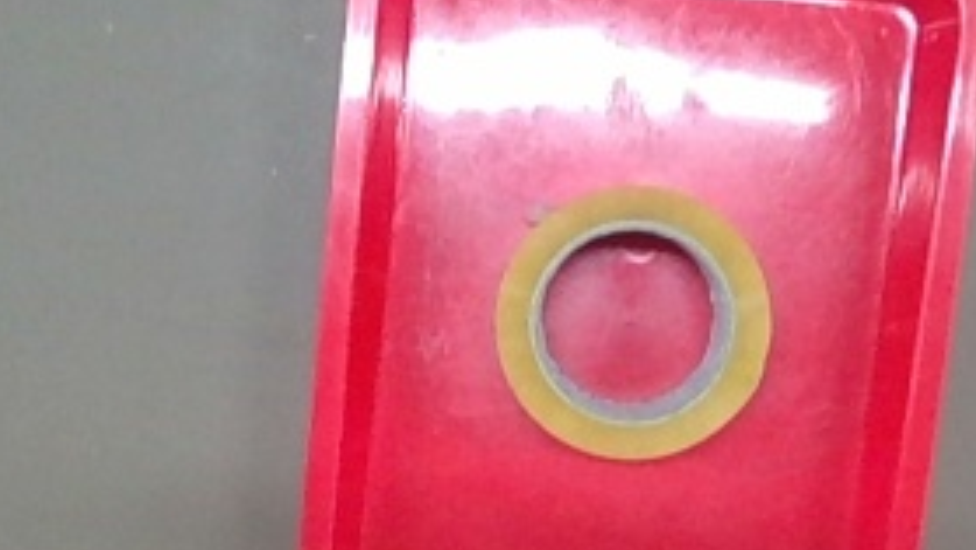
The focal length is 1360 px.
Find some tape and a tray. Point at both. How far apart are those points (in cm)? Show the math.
Tape: at (634, 432), depth ≈ 56.3 cm
Tray: at (449, 530), depth ≈ 61.2 cm
Difference in the image plane ≈ 9.1 cm
Depth difference = 61.2 - 56.3 = 4.9 cm
Distance = √(difference in the image plane² + depth difference²) = √(9.1² + 4.9²) = 10.3 cm
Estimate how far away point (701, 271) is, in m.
0.592
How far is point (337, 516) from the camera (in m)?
0.586
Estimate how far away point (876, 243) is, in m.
0.590
